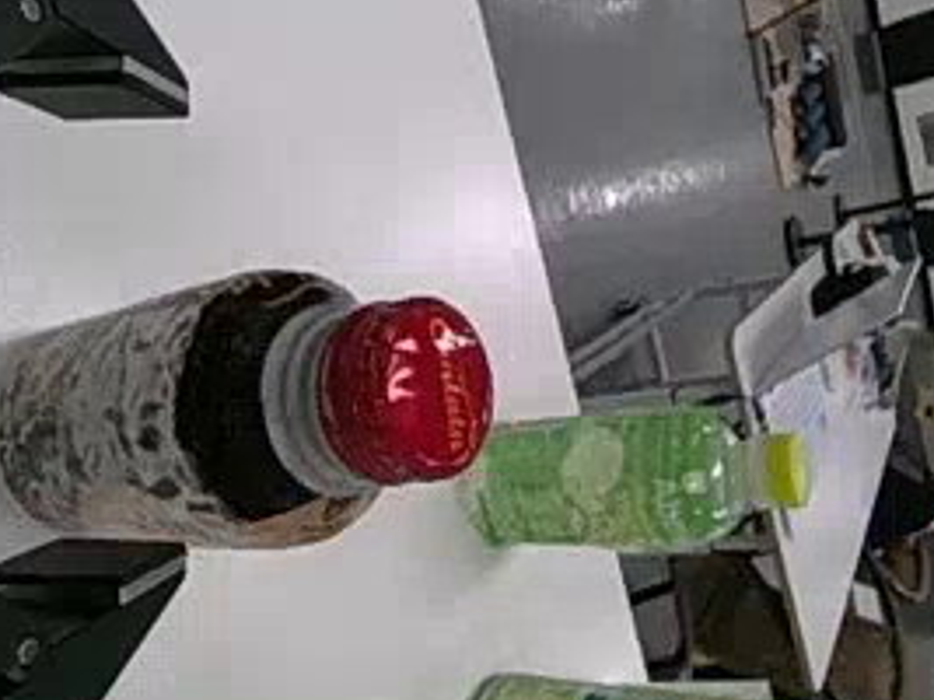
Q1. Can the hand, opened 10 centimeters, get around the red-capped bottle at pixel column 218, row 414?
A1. Yes.

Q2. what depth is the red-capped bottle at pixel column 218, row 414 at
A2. 14.8 centimeters.

